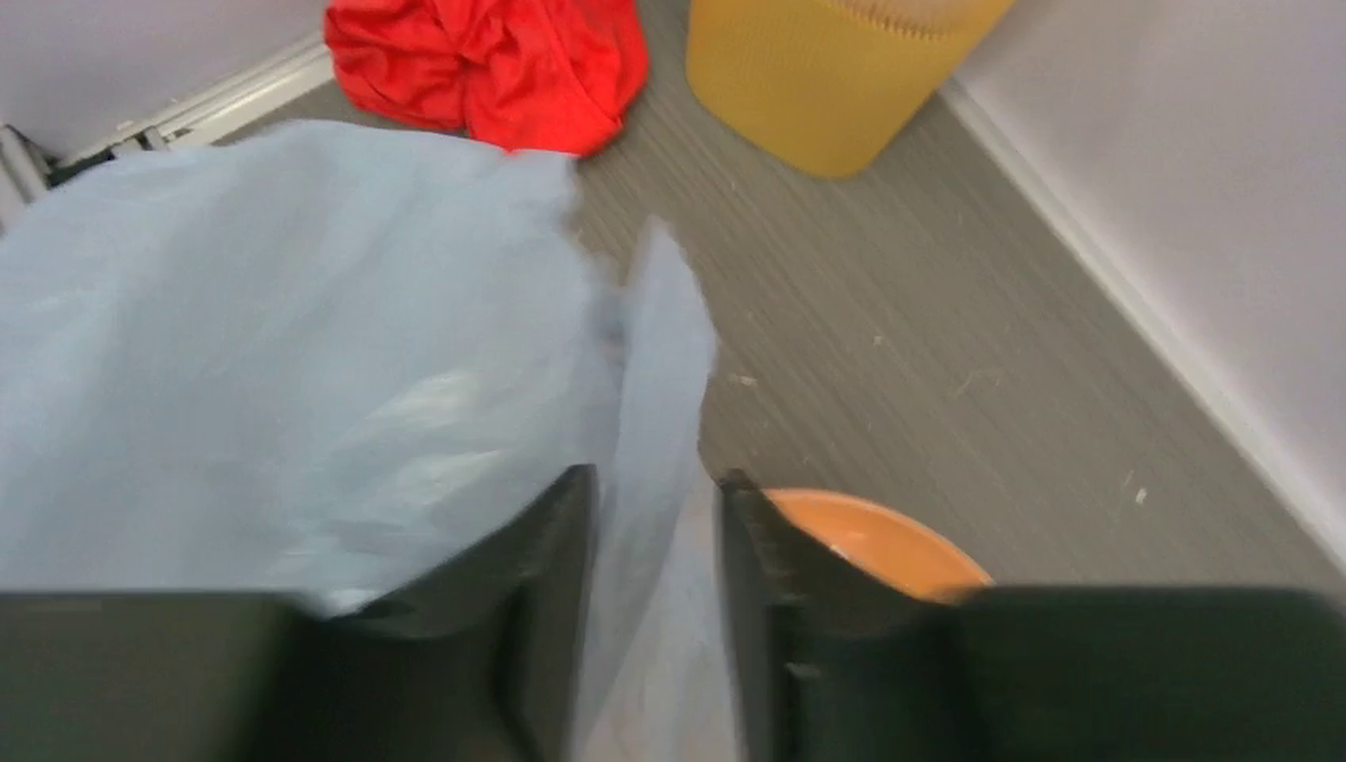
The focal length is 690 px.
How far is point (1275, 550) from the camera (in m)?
0.586
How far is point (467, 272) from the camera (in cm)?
16.5
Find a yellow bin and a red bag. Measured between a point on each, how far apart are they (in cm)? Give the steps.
Yellow bin: pixel (815, 72), depth ≈ 48.9 cm
Red bag: pixel (511, 70), depth ≈ 56.1 cm
Offset in the image plane ≈ 23.6 cm
Depth offset = 56.1 - 48.9 = 7.2 cm
Total distance = sqrt(offset in the image plane^2 + depth offset^2) = sqrt(23.6^2 + 7.2^2) = 24.7 cm
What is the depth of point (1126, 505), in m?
0.583
